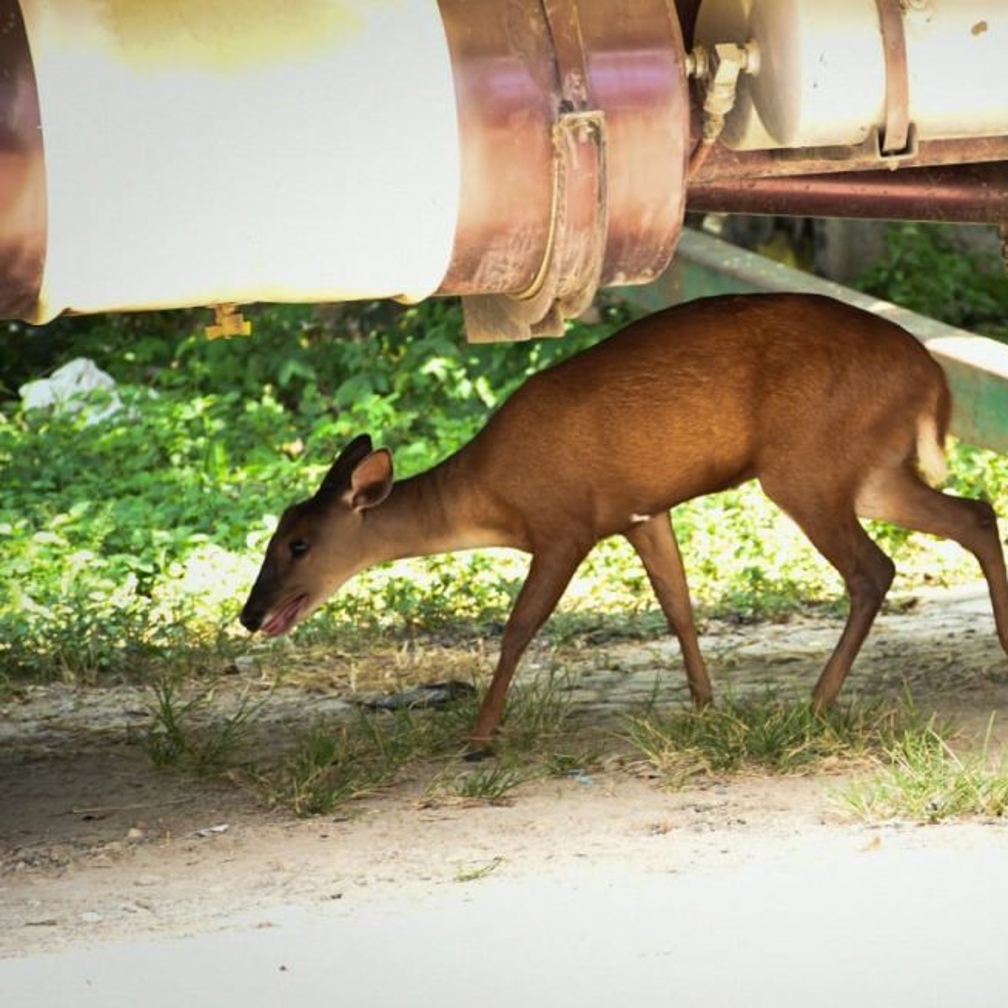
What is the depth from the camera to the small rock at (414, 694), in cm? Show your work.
Edge pixels: (354, 704), (475, 687)
Actual size across the view ≈ 32.3 cm
Size in the image = √((475 − 354)² + (704 − 687)²) = 122 px
Focal length ≈ 4700 px
Depth = focal length × actual size / size in the image = 4700 × 32.3 / 122 = 1244.3 cm
